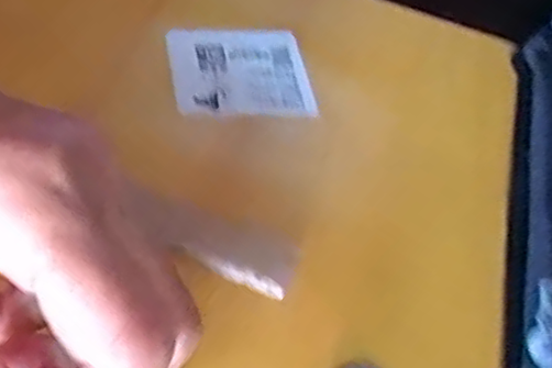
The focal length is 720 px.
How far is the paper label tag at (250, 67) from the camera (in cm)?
30.9
